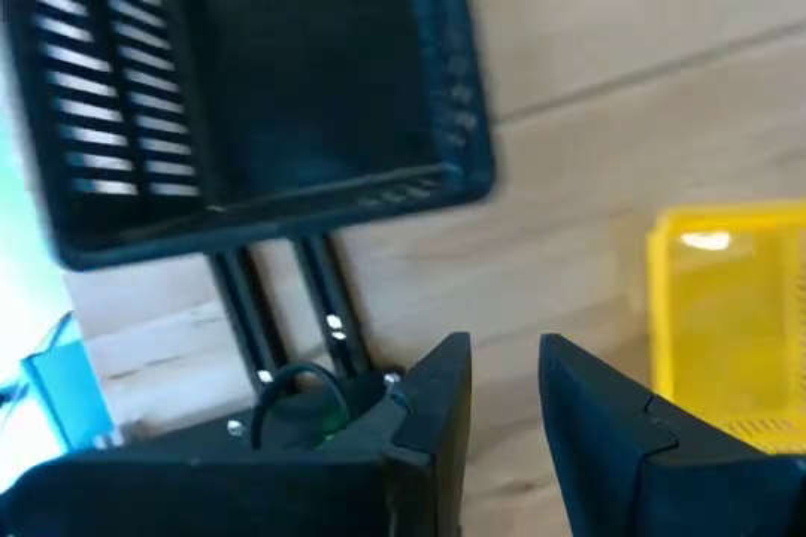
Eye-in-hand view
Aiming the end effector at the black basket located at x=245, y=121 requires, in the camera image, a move up.
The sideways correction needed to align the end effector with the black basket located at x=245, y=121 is 0.153 metres left.
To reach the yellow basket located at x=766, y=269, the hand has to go right.
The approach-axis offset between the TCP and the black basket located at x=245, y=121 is 0.222 metres.
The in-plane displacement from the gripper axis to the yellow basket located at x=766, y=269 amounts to 0.181 metres right and 0.048 metres down.
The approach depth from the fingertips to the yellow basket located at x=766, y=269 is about 0.196 metres.
